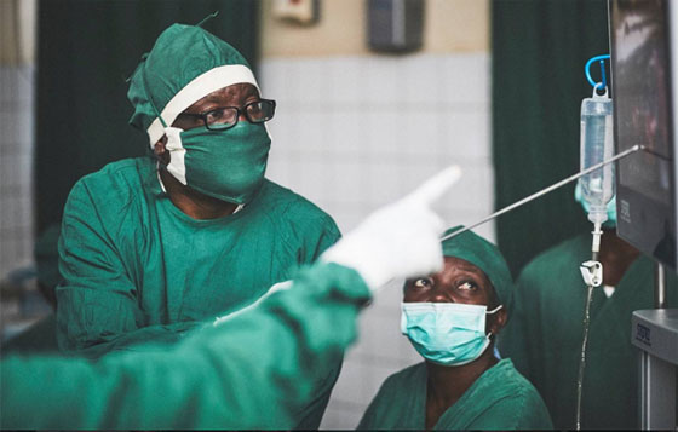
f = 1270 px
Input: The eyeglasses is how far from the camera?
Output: about 2.08 m
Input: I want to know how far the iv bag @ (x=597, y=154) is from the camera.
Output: about 1.94 m
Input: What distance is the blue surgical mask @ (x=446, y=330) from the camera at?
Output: about 2.22 m
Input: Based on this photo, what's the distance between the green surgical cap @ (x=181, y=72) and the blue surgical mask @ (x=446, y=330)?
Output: about 0.64 m
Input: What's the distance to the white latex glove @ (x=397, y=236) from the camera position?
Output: about 1.58 m
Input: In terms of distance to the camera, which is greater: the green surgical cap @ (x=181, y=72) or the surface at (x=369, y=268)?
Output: the green surgical cap @ (x=181, y=72)
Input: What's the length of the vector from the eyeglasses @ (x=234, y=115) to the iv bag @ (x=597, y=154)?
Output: about 0.59 m
